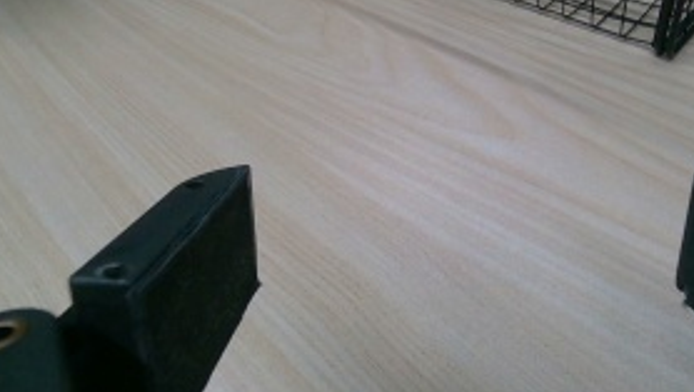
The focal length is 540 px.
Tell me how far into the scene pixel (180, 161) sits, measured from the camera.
~21.5 centimetres.

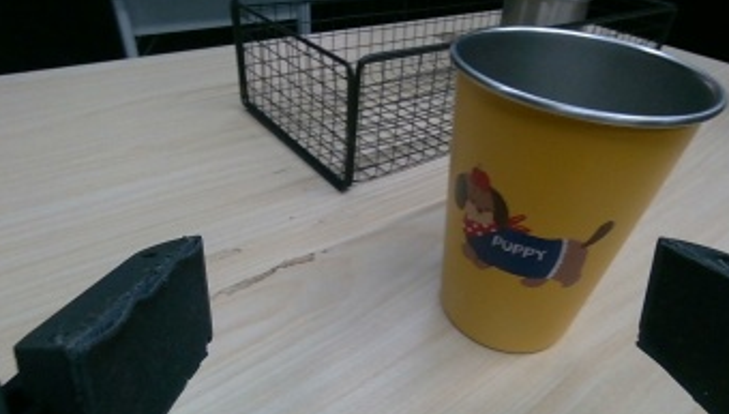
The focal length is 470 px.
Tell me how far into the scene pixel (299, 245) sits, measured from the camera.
~23.9 centimetres.

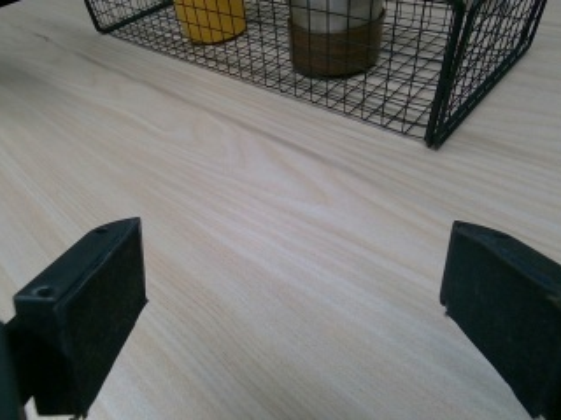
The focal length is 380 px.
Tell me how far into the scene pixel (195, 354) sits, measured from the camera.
~14.6 centimetres.

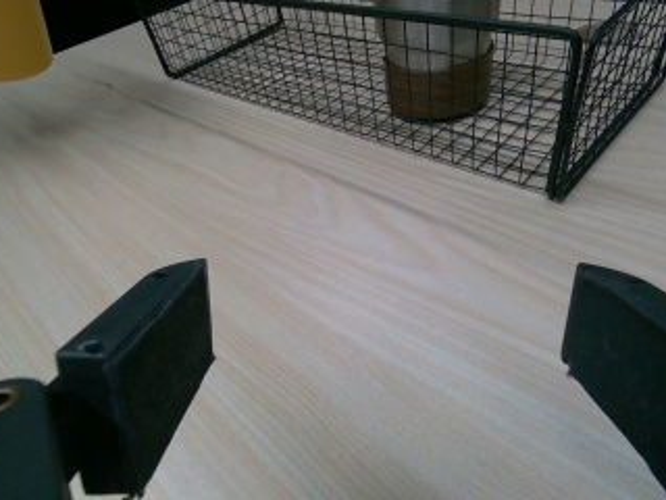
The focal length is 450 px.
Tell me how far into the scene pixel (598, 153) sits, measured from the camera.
~23.2 centimetres.

